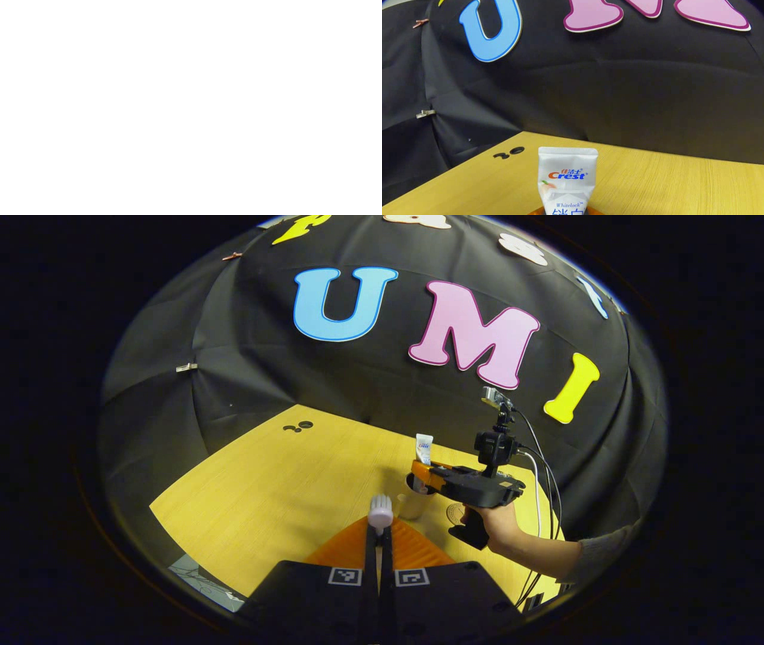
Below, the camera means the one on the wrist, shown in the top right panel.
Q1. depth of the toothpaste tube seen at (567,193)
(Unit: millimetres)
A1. 112 mm

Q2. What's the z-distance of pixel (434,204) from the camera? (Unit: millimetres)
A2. 238 mm

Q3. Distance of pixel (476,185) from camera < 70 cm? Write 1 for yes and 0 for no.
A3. 1

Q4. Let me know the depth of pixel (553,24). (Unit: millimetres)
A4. 363 mm

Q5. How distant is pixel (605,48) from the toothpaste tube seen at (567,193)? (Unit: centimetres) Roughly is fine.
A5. 32 cm

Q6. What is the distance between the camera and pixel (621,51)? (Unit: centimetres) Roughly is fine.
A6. 32 cm

